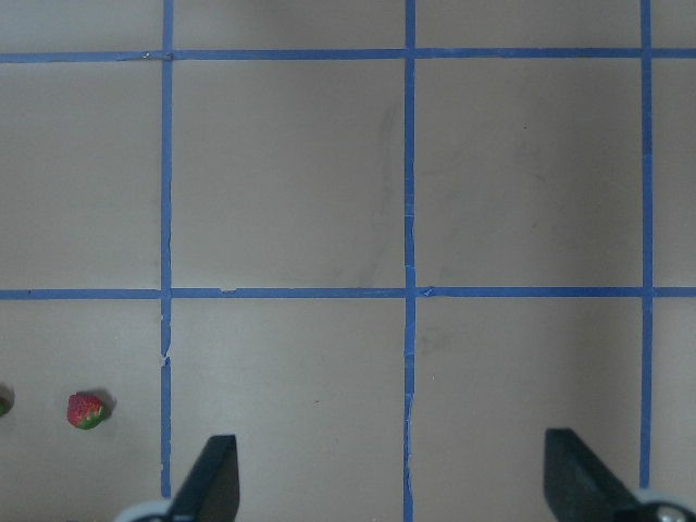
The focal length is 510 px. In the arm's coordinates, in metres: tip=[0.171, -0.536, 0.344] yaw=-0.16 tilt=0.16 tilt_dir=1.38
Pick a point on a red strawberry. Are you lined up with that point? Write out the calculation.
Red strawberry: at (85, 408)
Going straight down, the gripper lands at: (365, 339)
Error right in the image ≈ -0.271 m
Error up in the image ≈ -0.058 m
Image right, in the arm's axes = (cos(yaw), sin(yaw)) = (cos(-0.16), sin(-0.16)) = (0.987, -0.159)
Image up, in the arm's axes = (-sin(yaw), cos(yaw)) = (0.159, 0.987)
Move = error right × image right + error up × image up = -0.271 × (0.987, -0.159) + (-0.058) × (0.159, 0.987) = (-0.277, -0.014) m
New position = tip + move = (0.171, -0.536) + (-0.277, -0.014) = (-0.106, -0.550) m
Distance to move = √((-0.277)² + (-0.014)²) = 0.277 m
Lined up (within 0.02 m)? 0.277 ≥ 0.02, so no
